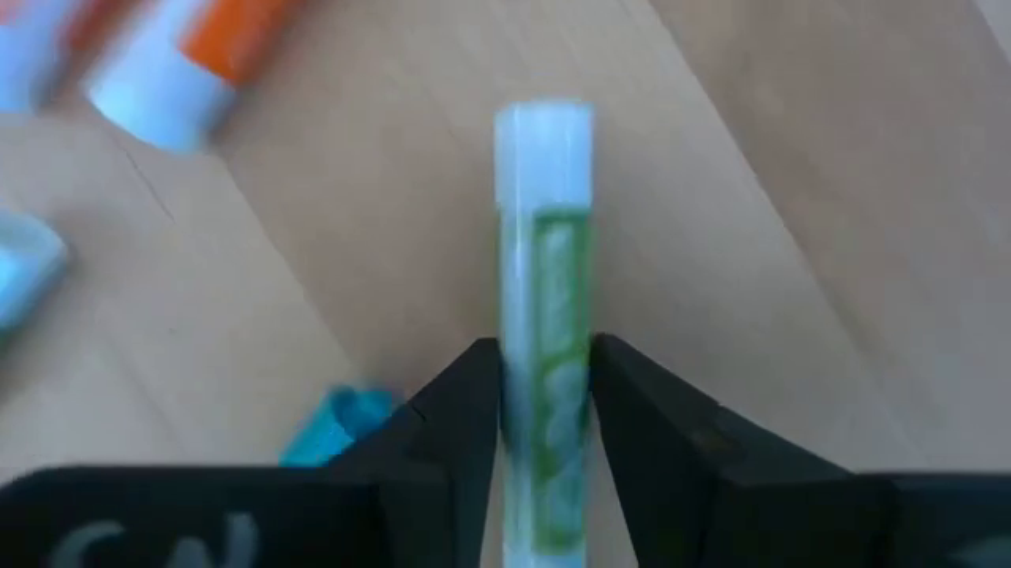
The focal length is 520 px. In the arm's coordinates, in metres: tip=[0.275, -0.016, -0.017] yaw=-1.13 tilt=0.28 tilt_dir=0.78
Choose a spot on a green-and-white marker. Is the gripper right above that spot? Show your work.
Green-and-white marker: pixel (544, 316)
Where the gripper would land: (552, 371)
Gap right in the image ≈ -0.001 m
Gap up in the image ≈ 0.015 m
Image right, in the arm's axes = (cos(yaw), sin(yaw)) = (cos(-1.13), sin(-1.13)) = (0.427, -0.904)
Image up, in the arm's axes = (-sin(yaw), cos(yaw)) = (0.904, 0.427)
Move = gap right × image right + gap up × image up = -0.001 × (0.427, -0.904) + 0.015 × (0.904, 0.427) = (0.013, 0.007) m
Goal = tip + move = (0.275, -0.016) + (0.013, 0.007) = (0.288, -0.009) m
Length of the move = √(0.013² + 0.007²) = 0.015 m
Lined up (within 0.02 m)? 0.015 < 0.02, so yes
